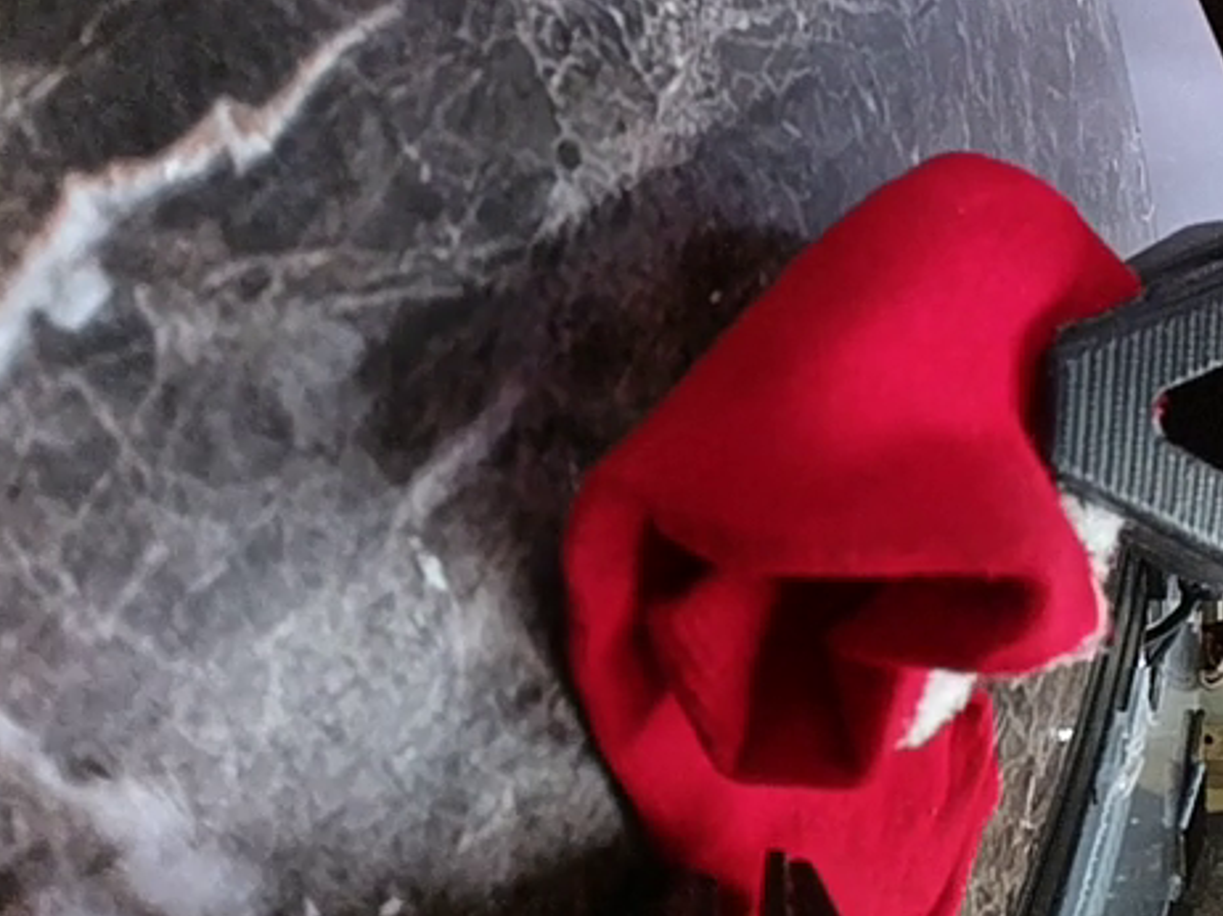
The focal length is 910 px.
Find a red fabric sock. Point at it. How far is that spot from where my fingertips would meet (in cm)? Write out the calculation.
Where the fingertips would meet: at (735, 890), depth ≈ 9.0 cm
Red fabric sock: at (829, 525), depth ≈ 7.9 cm
Forward = object depth - fingertip depth = 7.9 - 9.0 = -1.1 cm
Right of the fingertips ≈ 0.8 cm
Down from the fingertips ≈ -4.2 cm
Total distance = sqrt(forward^2 + right^2 + down^2) = sqrt((-1.1)^2 + 0.8^2 + (-4.2)^2) = 4.4 cm
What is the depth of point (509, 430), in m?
0.079
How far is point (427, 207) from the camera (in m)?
0.072
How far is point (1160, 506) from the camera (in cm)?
10.4
